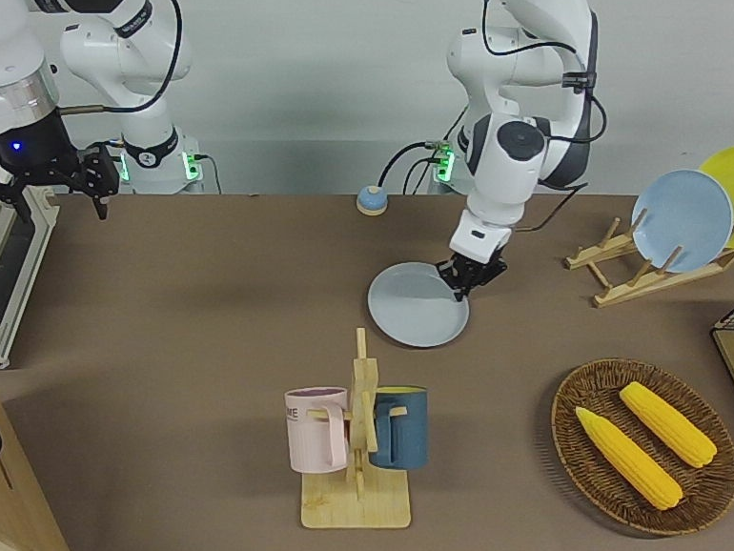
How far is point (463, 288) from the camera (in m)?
1.053
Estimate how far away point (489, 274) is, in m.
1.042
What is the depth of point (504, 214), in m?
0.879
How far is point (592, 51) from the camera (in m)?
0.855
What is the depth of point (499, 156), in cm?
81.7
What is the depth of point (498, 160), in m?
0.820
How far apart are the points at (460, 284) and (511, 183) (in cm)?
25.7
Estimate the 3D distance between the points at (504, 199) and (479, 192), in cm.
4.0
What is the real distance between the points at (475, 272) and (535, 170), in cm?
24.5
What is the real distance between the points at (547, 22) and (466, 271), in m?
0.395
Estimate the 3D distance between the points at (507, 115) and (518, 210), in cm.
14.9
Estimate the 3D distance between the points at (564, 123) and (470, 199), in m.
0.181
